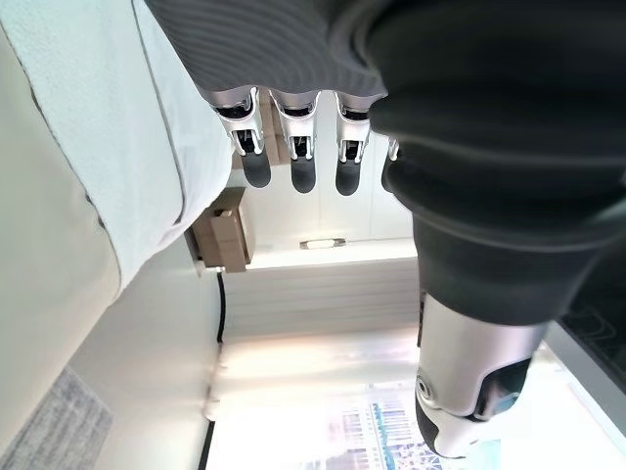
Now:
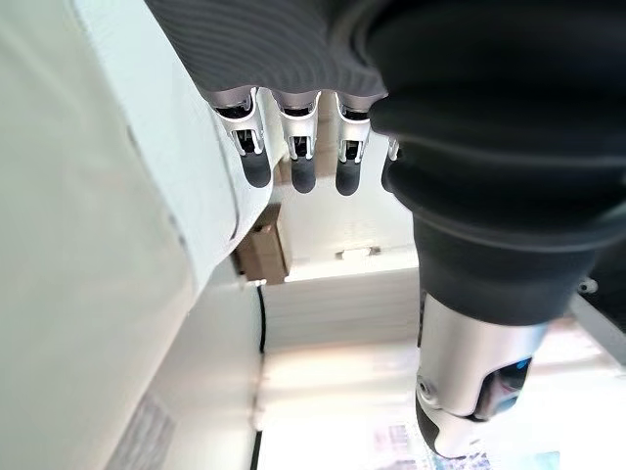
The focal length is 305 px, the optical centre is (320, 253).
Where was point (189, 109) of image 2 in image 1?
[121, 71]
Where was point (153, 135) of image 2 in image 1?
[65, 97]
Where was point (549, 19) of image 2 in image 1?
on the gripper
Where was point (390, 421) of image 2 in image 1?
[345, 410]
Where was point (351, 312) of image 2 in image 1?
[314, 303]
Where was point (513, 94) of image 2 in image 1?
on the gripper
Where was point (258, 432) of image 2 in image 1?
[211, 423]
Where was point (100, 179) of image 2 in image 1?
out of view
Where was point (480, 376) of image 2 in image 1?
on the gripper
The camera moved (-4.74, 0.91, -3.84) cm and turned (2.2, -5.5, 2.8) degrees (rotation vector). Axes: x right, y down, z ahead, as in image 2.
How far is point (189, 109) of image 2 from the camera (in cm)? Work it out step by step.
Same point in image 1: (121, 71)
Lens distortion: small
Corrected for the turn = (121, 71) rotated by (-2.2, 5.5, -2.8) degrees = (156, 104)
Disparity in x = 156 - 189 = -33 px
Pixels from centre = 156 - 320 = -164 px
Depth = (focal length * move right - pixels from centre * move ahead) / disparity = (305 * (-4.74) - (-164) * (-3.84)) / (-33) = (-1445.7 - 629.76) / (-33) = -2075.46 / (-33) = 62.9 cm
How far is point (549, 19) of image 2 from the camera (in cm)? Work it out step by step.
Same point in image 1: it moves with the camera, so can't triangulate
Depth ~ 4.8 cm
